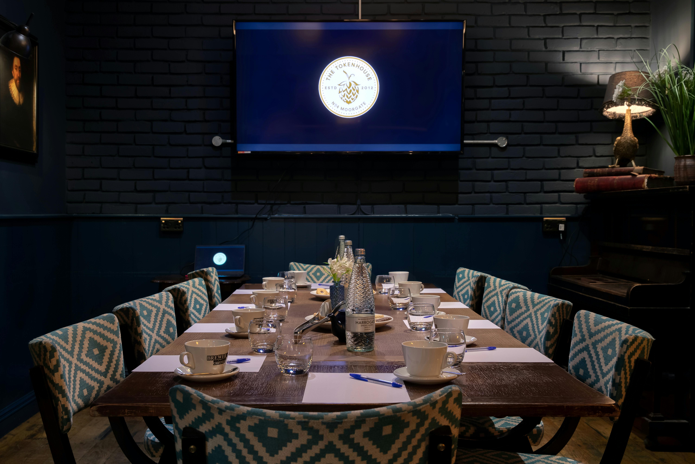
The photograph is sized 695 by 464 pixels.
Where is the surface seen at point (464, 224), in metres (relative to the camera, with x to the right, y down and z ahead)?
(0.89, -0.06, 3.71)

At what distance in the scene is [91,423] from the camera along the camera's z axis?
2721mm

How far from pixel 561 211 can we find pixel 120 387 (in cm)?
342

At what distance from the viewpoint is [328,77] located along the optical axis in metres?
3.58

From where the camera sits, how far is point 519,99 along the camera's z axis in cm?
371

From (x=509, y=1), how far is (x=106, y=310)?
12.5 ft

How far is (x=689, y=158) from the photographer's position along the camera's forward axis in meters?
2.57

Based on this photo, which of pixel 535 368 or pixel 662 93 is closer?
pixel 535 368

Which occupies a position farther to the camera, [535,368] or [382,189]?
[382,189]

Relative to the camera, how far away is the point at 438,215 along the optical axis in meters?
3.68

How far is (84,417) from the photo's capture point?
2807 millimetres

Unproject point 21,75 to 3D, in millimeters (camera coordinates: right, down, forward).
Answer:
(-1953, -937, 2939)

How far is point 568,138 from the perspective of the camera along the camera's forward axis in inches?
146

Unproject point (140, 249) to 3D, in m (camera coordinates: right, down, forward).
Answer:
(-1.53, 0.13, 3.64)

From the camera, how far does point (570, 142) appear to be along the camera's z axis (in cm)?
372

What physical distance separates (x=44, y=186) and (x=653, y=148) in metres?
4.29

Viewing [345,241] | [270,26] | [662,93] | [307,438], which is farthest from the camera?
[270,26]

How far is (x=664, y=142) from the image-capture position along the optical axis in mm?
3439

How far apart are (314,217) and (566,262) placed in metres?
1.92

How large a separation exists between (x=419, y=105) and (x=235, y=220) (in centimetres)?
160

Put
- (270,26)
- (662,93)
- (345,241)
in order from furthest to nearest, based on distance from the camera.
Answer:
(270,26)
(662,93)
(345,241)

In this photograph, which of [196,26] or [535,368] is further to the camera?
[196,26]

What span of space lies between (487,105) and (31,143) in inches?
123
